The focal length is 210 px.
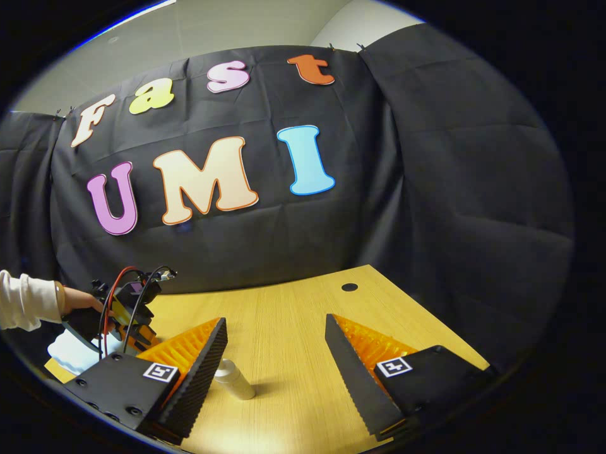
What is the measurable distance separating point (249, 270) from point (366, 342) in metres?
0.644

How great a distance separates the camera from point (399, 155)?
73.0cm

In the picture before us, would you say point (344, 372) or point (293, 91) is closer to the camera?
point (344, 372)

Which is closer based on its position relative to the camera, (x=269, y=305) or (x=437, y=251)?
(x=269, y=305)

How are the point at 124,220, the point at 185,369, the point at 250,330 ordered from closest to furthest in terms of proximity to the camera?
1. the point at 185,369
2. the point at 250,330
3. the point at 124,220

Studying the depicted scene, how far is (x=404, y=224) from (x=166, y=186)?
3.097 feet

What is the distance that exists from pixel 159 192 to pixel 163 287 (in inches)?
16.78

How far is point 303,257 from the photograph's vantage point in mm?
726

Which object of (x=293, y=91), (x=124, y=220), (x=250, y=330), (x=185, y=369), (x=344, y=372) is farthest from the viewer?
(x=293, y=91)

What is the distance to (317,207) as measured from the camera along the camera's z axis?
70.9 cm

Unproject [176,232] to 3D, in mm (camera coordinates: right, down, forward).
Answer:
(-442, 21, 608)

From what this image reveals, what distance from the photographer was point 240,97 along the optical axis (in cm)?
60.4

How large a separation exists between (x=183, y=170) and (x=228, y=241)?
335mm

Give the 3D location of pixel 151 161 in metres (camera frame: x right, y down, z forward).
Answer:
(-0.542, -0.286, 0.551)

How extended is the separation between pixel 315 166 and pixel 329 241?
0.314 m

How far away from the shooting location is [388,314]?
1.470 feet

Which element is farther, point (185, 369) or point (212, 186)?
point (212, 186)

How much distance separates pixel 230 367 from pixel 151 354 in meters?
0.196

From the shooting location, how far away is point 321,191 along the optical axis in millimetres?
705

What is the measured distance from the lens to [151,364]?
5.1 centimetres

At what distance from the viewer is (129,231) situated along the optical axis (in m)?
0.550

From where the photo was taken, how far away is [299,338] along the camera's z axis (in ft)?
1.351

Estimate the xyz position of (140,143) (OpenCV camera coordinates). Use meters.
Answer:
(-0.607, -0.385, 0.523)
